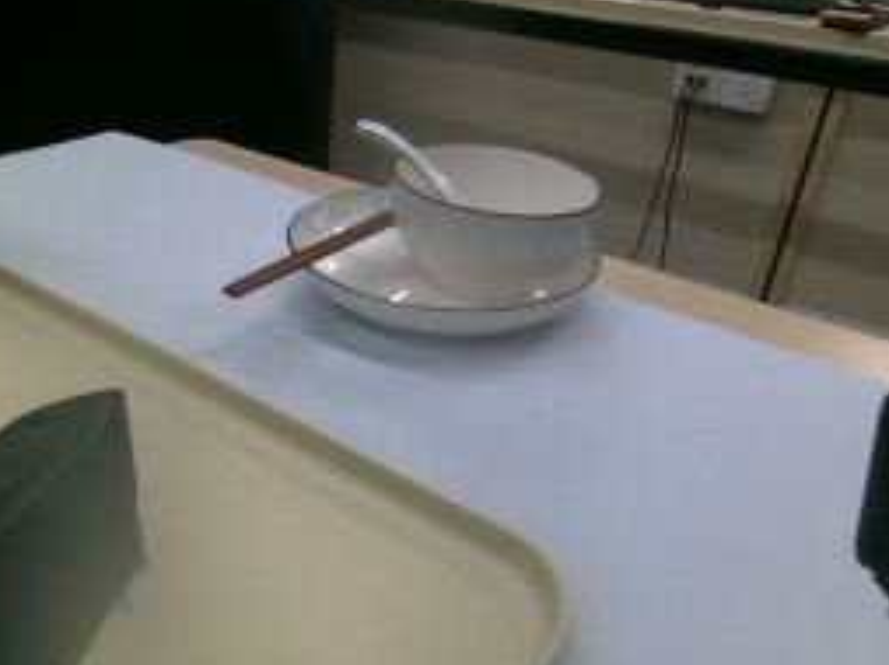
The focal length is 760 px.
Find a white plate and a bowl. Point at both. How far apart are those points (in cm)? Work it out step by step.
White plate: pixel (404, 306), depth ≈ 37.3 cm
Bowl: pixel (495, 243), depth ≈ 37.7 cm
Offset in the image plane ≈ 5.5 cm
Depth offset = 37.7 - 37.3 = 0.4 cm
Total distance = √(offset in the image plane² + depth offset²) = √(5.5² + 0.4²) = 5.5 cm
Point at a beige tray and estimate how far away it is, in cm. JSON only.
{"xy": [330, 642], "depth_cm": 23.3}
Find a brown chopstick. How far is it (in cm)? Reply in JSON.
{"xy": [358, 232], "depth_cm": 42.6}
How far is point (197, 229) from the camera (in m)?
0.51
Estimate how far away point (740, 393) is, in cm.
37.6
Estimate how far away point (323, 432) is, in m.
0.30
